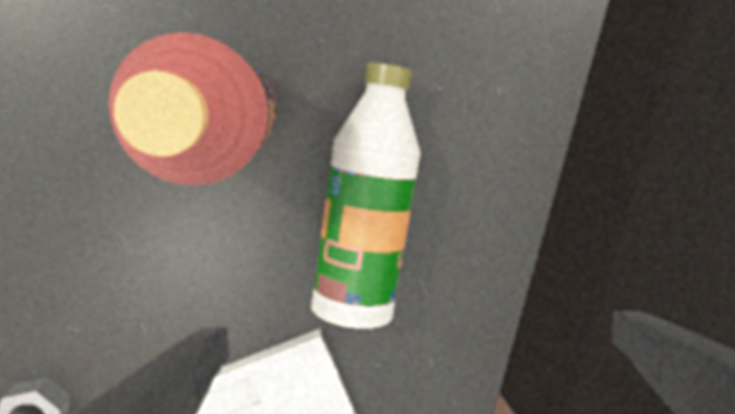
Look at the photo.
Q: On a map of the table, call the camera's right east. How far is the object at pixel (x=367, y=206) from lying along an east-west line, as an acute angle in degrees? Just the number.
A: 81
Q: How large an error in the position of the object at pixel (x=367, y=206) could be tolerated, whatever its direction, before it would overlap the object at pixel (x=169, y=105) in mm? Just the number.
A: 43
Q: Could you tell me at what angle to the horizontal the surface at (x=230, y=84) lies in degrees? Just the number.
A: 59
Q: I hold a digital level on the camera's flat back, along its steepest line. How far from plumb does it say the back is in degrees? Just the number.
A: 76
